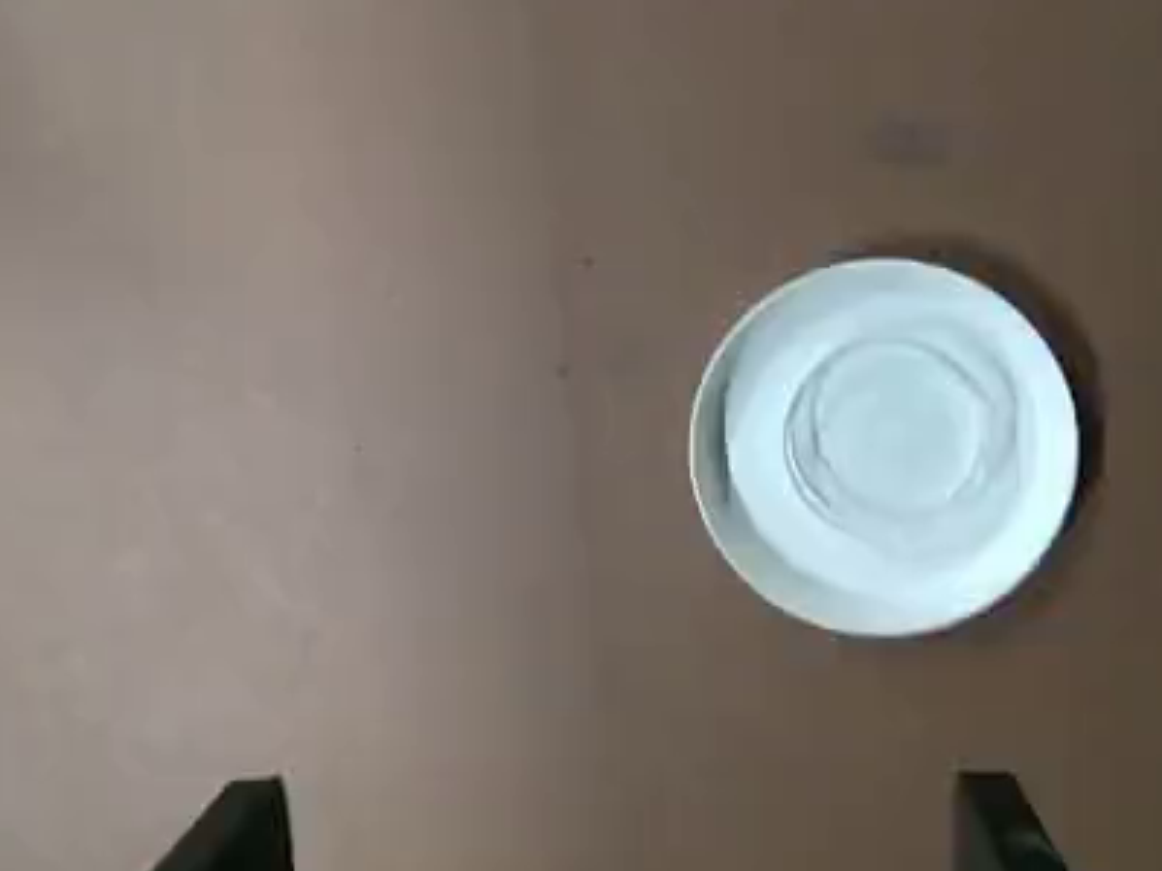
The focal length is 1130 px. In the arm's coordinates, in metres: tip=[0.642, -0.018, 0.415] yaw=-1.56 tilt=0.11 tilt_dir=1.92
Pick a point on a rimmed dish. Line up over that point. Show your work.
Rimmed dish: at (886, 444)
Going straight down, the gripper lands at: (764, 374)
Error right in the picture ≈ 0.060 m
Error up in the picture ≈ -0.035 m
Picture right, in the arm's axes = (cos(yaw), sin(yaw)) = (cos(-1.56), sin(-1.56)) = (0.011, -1.000)
Picture up, in the arm's axes = (-sin(yaw), cos(yaw)) = (1.000, 0.011)
Move = error right · picture right + error up · picture up = 0.060 · (0.011, -1.000) + (-0.035) · (1.000, 0.011) = (-0.034, -0.060) m
Goal = tip + move = (0.642, -0.018) + (-0.034, -0.060) = (0.608, -0.078) m
Distance to move = √((-0.034)² + (-0.060)²) = 0.069 m
Lined up already (within 0.02 m)? 0.069 ≥ 0.02, so no
